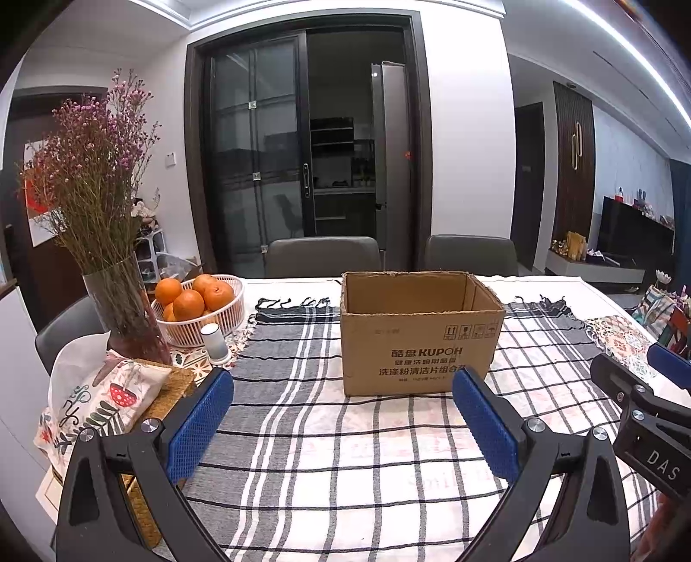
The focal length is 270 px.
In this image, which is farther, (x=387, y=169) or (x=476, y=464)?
(x=387, y=169)

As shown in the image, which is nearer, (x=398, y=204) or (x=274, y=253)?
(x=274, y=253)

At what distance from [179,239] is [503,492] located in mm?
2072

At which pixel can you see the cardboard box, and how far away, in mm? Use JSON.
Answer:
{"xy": [421, 333], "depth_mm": 331}

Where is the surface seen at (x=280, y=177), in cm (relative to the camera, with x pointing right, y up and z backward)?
(-39.7, 73.7, -153.7)

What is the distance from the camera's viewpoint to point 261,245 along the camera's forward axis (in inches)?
69.29

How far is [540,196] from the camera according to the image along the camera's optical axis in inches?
91.13

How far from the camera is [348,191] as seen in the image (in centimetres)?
276.7

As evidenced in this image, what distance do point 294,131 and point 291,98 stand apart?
23.2 cm

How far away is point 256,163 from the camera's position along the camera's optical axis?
1497 millimetres

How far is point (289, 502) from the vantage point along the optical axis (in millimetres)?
236

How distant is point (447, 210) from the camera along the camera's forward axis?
1475 millimetres

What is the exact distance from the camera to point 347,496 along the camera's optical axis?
24.6 cm

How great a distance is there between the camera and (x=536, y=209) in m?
2.419

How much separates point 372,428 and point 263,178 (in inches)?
63.71

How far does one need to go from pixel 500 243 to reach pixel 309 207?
116.0 centimetres

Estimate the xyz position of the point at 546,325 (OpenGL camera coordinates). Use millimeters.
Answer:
(507, -78, -514)

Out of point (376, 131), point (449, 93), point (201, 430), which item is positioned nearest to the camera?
point (201, 430)

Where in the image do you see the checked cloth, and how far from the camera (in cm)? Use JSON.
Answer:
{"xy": [302, 346], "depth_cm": 51.5}
